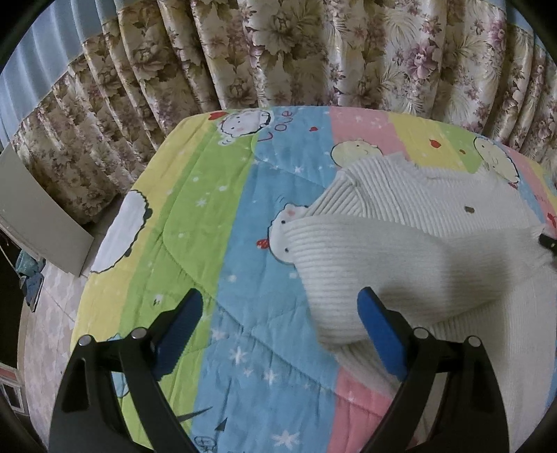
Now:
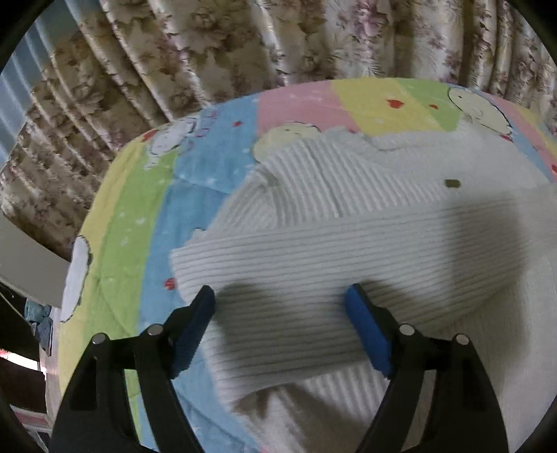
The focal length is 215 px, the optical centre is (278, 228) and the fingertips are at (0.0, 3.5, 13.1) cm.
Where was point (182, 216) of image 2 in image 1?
[274, 191]
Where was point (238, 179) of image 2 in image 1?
[322, 174]
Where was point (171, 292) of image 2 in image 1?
[264, 251]
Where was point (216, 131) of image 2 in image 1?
[294, 129]
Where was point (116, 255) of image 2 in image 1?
[190, 213]
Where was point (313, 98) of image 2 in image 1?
[375, 124]
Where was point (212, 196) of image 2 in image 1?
[302, 182]
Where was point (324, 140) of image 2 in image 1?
[389, 161]
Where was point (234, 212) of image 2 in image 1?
[331, 199]
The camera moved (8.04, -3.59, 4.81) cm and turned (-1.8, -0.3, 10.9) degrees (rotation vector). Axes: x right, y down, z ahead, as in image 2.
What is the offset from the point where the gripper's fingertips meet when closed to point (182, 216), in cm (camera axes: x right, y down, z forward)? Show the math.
Same point in image 1: (274, 191)
Lens distortion: too large to triangulate
Estimated depth ≈ 19.6 cm
Right of the camera ≈ -9.5 cm
Down from the camera ≈ -1.2 cm
From the fingertips = (right, down, depth) - fingertips = (-9.5, -1.2, 19.6) - (0.0, 3.5, 13.1) = (-9.5, -4.7, 6.5) cm
Between the fingers? no
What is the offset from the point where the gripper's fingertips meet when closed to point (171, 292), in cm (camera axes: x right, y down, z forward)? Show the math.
Same point in image 1: (264, 251)
Lens distortion: too large to triangulate
Estimated depth ≈ 15.7 cm
Right of the camera ≈ -8.9 cm
Down from the camera ≈ 5.3 cm
From the fingertips = (right, down, depth) - fingertips = (-8.9, 5.3, 15.7) - (0.0, 3.5, 13.1) = (-8.9, 1.8, 2.6) cm
Between the fingers? no
